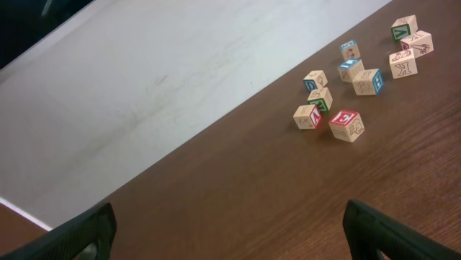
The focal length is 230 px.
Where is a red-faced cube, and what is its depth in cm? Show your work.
Position in the image: (346, 123)
Edge pixels: (335, 137), (359, 113)
Span in the image = √((359 - 335)² + (137 - 113)²) = 34 px
Actual span ≈ 4.5 cm
Distance = focal length · actual span / span in the image = 230 · 4.5 / 34 = 30.4 cm
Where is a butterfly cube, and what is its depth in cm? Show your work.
Position in the image: (369, 82)
Edge pixels: (353, 84), (382, 80)
Span in the image = √((382 - 353)² + (84 - 80)²) = 29 px
Actual span ≈ 4.4 cm
Distance = focal length · actual span / span in the image = 230 · 4.4 / 29 = 34.9 cm
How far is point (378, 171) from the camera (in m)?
0.269
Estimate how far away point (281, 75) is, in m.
0.630
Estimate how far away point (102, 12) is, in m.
0.491
